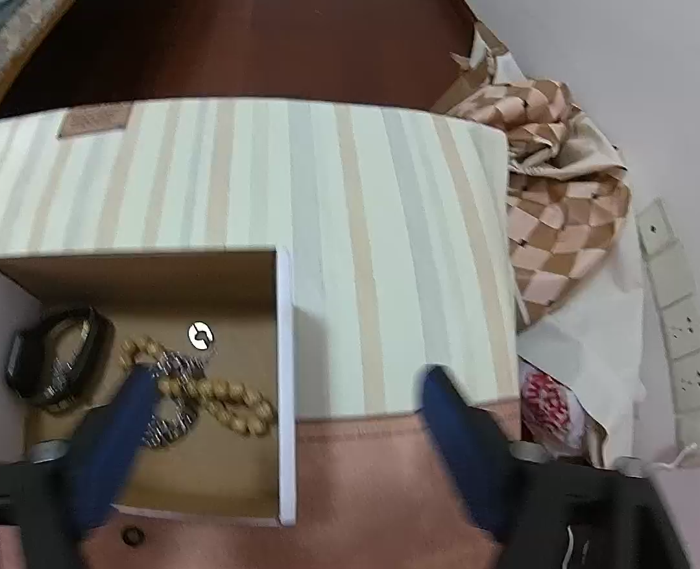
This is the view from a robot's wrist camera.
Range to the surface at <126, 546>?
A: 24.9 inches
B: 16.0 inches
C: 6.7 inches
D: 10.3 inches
C: 6.7 inches
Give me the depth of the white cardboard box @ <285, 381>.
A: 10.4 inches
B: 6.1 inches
B: 6.1 inches
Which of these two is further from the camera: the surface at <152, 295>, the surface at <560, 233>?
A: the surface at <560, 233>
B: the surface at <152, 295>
A: the surface at <560, 233>
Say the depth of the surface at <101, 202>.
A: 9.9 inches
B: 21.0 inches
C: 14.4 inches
A: 9.9 inches
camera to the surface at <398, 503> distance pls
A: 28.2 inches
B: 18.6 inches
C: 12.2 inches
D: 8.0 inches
D: 8.0 inches
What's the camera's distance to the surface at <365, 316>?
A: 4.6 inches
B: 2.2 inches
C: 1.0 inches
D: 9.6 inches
D: 9.6 inches
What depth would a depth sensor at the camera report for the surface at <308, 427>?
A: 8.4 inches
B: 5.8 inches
A: 8.4 inches
